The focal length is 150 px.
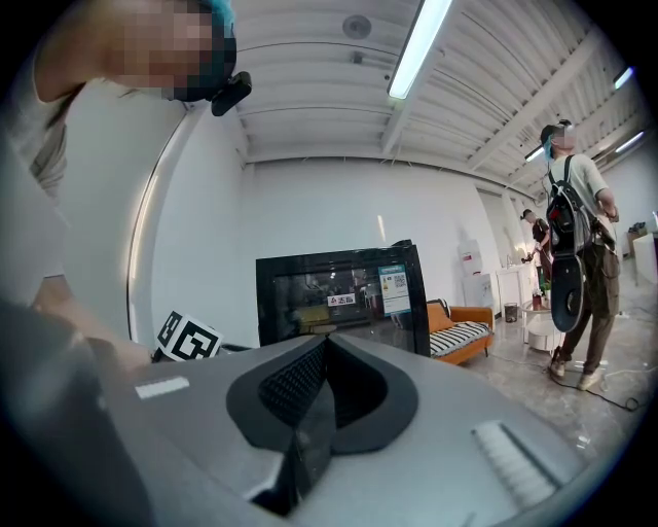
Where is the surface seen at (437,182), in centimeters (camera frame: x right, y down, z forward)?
(174.2, -119.4, 200.9)

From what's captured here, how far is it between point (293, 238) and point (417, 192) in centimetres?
182.8

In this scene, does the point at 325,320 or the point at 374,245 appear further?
the point at 374,245

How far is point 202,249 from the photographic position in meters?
0.99

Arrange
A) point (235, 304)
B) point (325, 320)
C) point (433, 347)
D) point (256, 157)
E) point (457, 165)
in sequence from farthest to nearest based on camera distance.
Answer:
1. point (457, 165)
2. point (256, 157)
3. point (235, 304)
4. point (433, 347)
5. point (325, 320)

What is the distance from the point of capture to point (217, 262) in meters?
1.20

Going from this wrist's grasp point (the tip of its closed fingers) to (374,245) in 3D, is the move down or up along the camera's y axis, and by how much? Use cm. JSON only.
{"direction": "up", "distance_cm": 20.0}

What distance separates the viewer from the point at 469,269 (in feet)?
5.24

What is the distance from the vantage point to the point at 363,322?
1.049ft

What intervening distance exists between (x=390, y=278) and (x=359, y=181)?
6.292 feet

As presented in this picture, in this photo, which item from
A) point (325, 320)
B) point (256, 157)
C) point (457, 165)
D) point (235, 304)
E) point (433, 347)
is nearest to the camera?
point (325, 320)

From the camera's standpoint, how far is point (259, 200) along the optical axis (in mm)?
1776

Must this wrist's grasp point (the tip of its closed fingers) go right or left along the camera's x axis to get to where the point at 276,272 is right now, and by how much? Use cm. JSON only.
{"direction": "left", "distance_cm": 10.7}

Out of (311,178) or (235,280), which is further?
(311,178)

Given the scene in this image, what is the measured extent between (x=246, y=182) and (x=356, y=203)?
1458 mm

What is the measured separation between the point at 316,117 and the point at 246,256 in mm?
1830

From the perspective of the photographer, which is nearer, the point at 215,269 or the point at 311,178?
the point at 215,269

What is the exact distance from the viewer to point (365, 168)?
6.453ft

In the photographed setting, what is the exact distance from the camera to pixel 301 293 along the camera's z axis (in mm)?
328

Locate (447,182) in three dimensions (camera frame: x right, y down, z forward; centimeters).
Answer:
(198.9, -124.7, 203.4)

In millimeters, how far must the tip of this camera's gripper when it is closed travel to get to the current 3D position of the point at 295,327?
237

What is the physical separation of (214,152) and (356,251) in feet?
5.41

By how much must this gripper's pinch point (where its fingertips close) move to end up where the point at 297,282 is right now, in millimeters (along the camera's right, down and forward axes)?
(-58, 0, 225)

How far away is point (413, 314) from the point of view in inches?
12.66

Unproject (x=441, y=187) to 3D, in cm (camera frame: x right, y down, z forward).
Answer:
(179.7, -110.7, 199.4)

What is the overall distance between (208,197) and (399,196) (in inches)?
85.47

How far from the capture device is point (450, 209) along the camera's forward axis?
1916 mm
